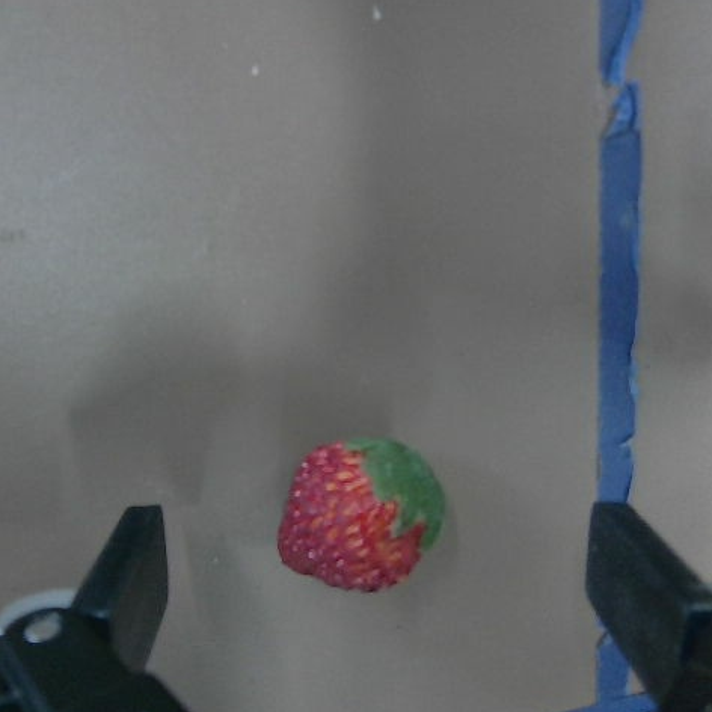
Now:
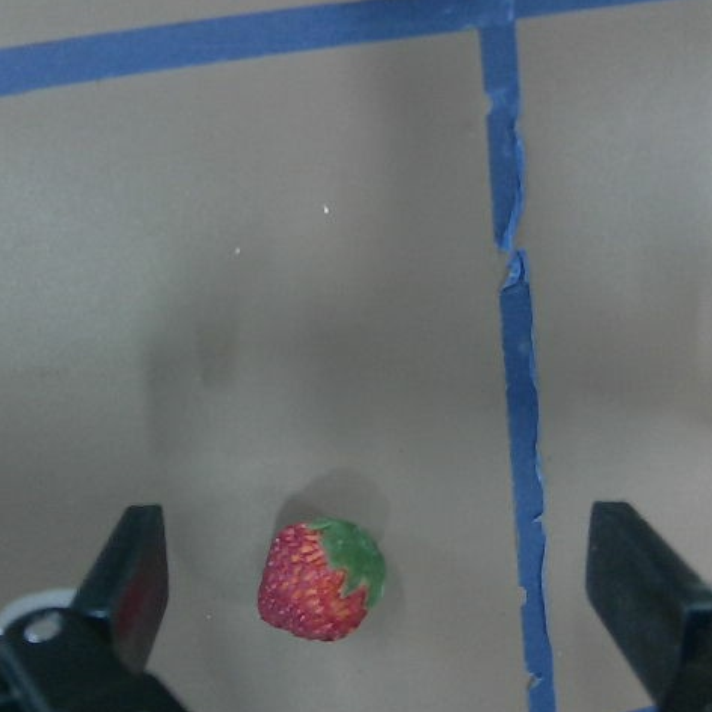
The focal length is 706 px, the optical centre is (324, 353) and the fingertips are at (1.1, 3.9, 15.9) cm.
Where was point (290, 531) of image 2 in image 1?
[322, 453]
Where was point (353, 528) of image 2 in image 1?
[404, 450]
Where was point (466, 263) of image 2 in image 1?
[561, 99]
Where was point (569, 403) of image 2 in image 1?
[678, 295]
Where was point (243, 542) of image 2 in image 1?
[261, 466]
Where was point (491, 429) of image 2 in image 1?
[575, 329]
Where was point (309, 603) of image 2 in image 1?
[349, 544]
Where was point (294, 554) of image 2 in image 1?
[329, 481]
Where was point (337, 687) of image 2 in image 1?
[372, 646]
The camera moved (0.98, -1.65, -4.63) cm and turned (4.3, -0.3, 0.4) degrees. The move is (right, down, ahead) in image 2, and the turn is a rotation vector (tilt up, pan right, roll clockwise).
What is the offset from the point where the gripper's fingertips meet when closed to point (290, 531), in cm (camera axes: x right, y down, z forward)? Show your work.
In image 1: (322, 453)
Lens distortion: small
With the camera's turn undone = (322, 453) rotated by (-4.3, 0.3, -0.4) degrees = (327, 508)
Parallax in x = 327 - 290 = 37 px
Pixels from centre = 327 - 324 = 3 px
Depth = (focal length * move right - pixels from centre * move ahead) / parallax = (706 * 0.98 - 3 * (-4.63)) / 37 = (691.88 - (-13.89)) / 37 = 705.77 / 37 = 19.1 cm
Right of the camera = (x - centre x) * depth / focal length = (290 - 324) * 19.1 / 706 = -0.9 cm
Down from the camera = (y - centre y) * depth / focal length = (531 - 353) * 19.1 / 706 = 4.8 cm
From the fingertips = (right, down, depth) - fingertips = (-0.9, 4.8, 19.1) - (1.1, 3.9, 15.9) = (-2.0, 0.9, 3.2) cm
Would closing now pinch that exact spot? no
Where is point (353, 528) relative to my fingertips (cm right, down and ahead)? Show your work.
In image 1: (404, 450)
Lens distortion: small
With the camera's turn undone = (404, 450) rotated by (-4.3, 0.3, -0.4) degrees = (410, 504)
Parallax in x = 410 - 353 = 57 px
Pixels from centre = 410 - 324 = 86 px
Depth = (focal length * move right - pixels from centre * move ahead) / parallax = (706 * 0.98 - 86 * (-4.63)) / 57 = (691.88 - (-398.18)) / 57 = 1090.06 / 57 = 19.1 cm
Right of the camera = (x - centre x) * depth / focal length = (353 - 324) * 19.1 / 706 = 0.8 cm
Down from the camera = (y - centre y) * depth / focal length = (528 - 353) * 19.1 / 706 = 4.7 cm
From the fingertips = (right, down, depth) - fingertips = (0.8, 4.7, 19.1) - (1.1, 3.9, 15.9) = (-0.3, 0.8, 3.2) cm
Would closing now pinch that exact spot? no
